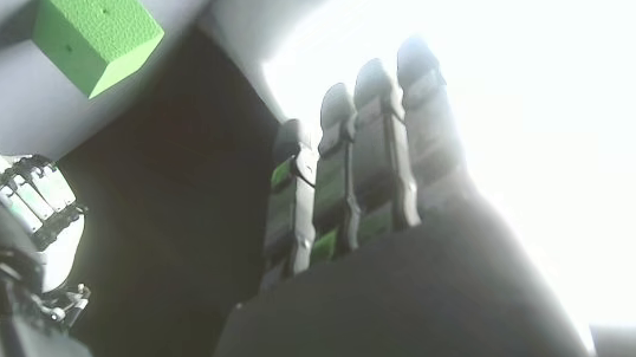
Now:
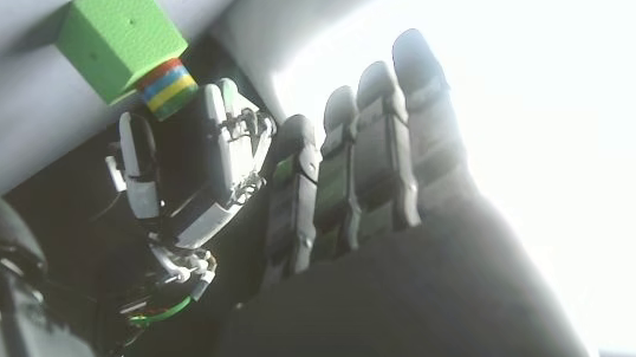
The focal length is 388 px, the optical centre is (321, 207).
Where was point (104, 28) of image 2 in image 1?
[76, 18]
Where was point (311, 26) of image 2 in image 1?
[296, 11]
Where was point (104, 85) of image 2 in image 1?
[81, 78]
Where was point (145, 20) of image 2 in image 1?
[119, 9]
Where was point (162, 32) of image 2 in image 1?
[137, 20]
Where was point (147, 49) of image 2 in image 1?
[122, 37]
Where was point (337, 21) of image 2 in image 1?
[322, 4]
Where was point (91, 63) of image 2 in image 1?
[67, 55]
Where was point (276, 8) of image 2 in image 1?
out of view
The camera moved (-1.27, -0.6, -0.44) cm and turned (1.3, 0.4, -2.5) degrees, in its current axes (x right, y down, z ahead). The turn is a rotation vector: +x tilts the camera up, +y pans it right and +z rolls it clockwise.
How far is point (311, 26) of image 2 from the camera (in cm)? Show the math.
In image 1: (296, 11)
Lens distortion: small
Without the rotation = (296, 11) rotated by (-1.3, -0.4, 2.5) degrees = (302, 21)
Shift in x = 302 - 311 = -9 px, too small to triangulate
Depth ≈ 56.1 cm
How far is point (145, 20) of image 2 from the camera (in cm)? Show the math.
In image 1: (119, 9)
Lens distortion: small
Without the rotation = (119, 9) rotated by (-1.3, -0.4, 2.5) degrees = (126, 11)
Shift in x = 126 - 145 = -19 px
Pixels from centre = 126 - 321 = -195 px
Depth = (focal length × move right - pixels from centre × move ahead) / shift = (388 × (-1.27) - (-195) × (-0.44)) / (-19) = (-492.76 - 85.8) / (-19) = -578.56 / (-19) = 30.5 cm
